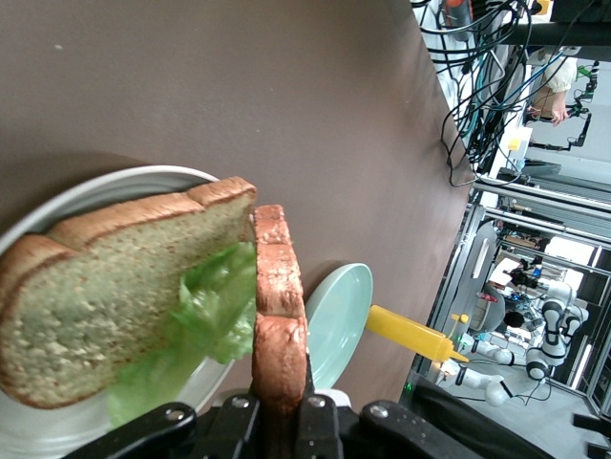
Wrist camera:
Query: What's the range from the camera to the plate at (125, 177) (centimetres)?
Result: 18.3 cm, roughly.
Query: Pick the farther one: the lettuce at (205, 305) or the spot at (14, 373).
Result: The farther one is the lettuce at (205, 305).
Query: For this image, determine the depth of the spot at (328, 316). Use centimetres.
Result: That's 51.5 cm.
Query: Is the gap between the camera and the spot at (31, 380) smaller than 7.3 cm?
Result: No.
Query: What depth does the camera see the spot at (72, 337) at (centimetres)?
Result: Its depth is about 17.7 cm.
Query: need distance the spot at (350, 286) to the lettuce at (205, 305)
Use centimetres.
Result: About 32.0 cm apart.
